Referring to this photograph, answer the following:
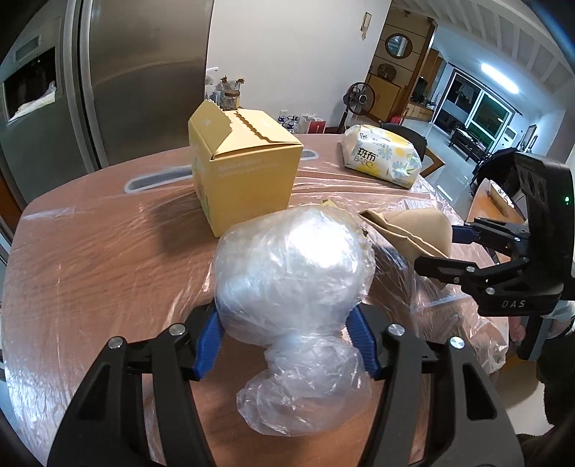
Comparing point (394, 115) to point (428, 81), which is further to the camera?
point (428, 81)

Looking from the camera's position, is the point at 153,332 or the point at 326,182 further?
the point at 326,182

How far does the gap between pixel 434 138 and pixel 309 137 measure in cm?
551.0

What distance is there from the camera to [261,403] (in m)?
0.071

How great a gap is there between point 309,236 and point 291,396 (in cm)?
6.6

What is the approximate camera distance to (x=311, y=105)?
1918 mm

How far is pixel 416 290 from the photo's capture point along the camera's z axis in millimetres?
196

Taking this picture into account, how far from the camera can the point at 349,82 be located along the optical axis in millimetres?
1901

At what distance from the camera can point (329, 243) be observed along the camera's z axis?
0.090 m

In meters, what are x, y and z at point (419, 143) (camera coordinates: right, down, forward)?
(0.856, -0.583, 1.124)

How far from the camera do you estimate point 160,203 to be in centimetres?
20.4

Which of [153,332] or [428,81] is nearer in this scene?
[153,332]

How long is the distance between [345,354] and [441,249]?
16.1 centimetres

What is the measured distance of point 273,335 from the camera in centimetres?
8.3

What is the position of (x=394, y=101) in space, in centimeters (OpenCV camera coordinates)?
(180.2, -220.0, 281.3)

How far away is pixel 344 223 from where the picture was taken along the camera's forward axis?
100 mm

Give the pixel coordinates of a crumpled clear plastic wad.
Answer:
[291,273]

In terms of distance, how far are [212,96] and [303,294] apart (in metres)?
1.644
